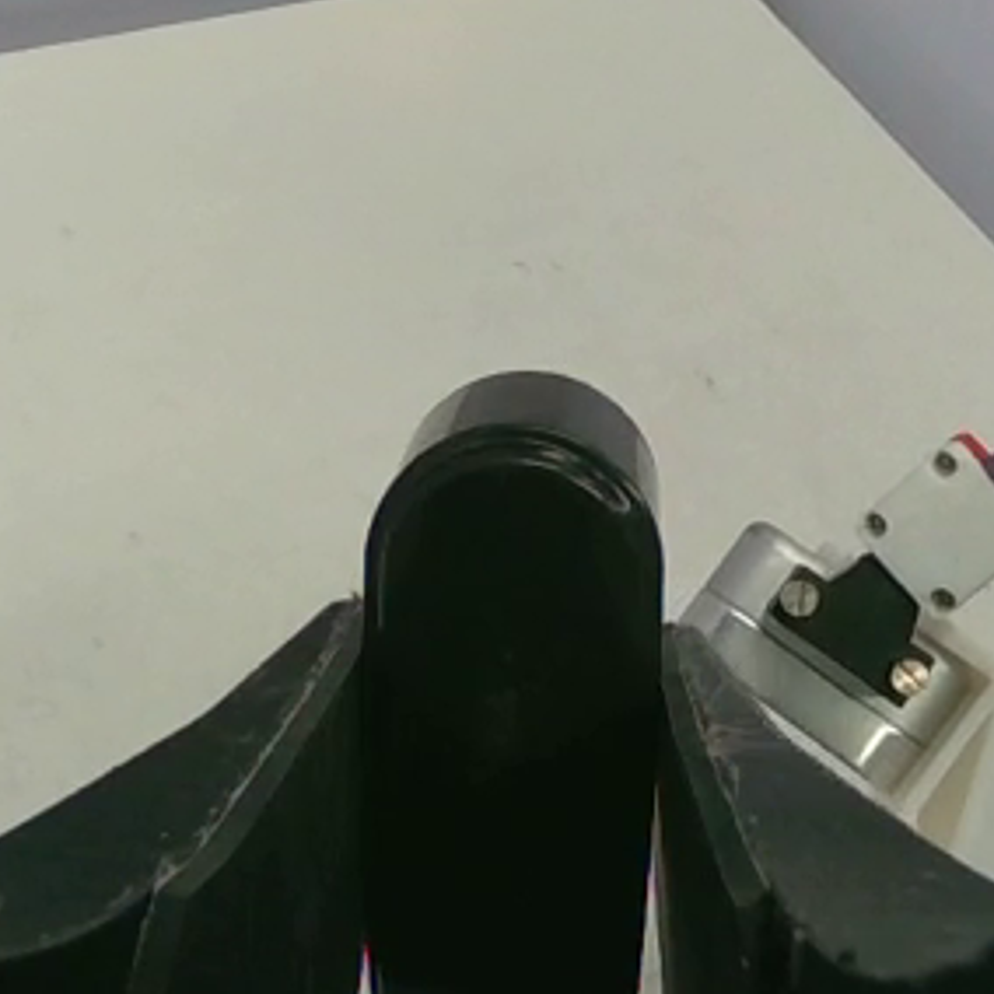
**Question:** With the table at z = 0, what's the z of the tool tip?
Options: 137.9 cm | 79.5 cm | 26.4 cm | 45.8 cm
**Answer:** 26.4 cm

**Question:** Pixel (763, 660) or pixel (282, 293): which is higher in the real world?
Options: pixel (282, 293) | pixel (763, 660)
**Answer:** pixel (763, 660)

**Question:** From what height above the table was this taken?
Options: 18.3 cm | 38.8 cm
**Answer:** 38.8 cm

